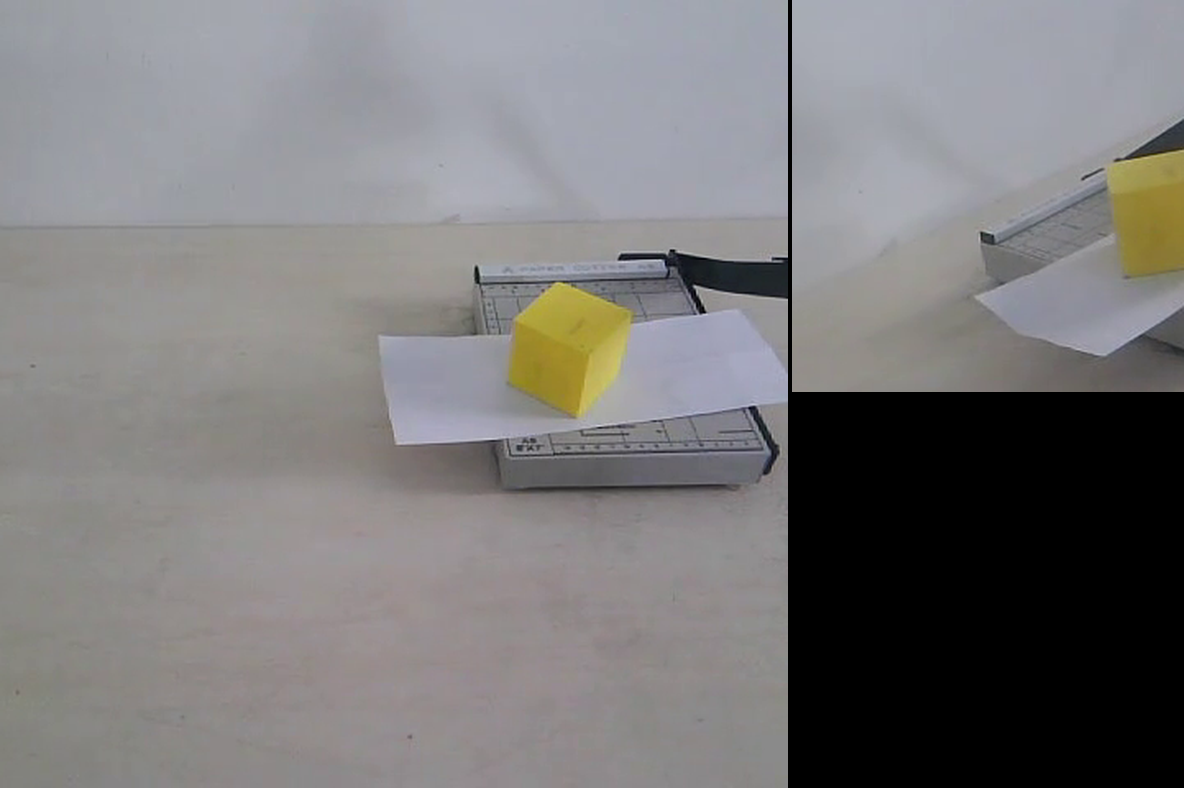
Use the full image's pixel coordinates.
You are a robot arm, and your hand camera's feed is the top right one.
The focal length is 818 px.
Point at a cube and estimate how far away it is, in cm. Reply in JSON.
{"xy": [1161, 211], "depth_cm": 51.9}
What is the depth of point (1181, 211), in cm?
51.7
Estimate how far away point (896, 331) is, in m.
0.641
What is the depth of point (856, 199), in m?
0.760
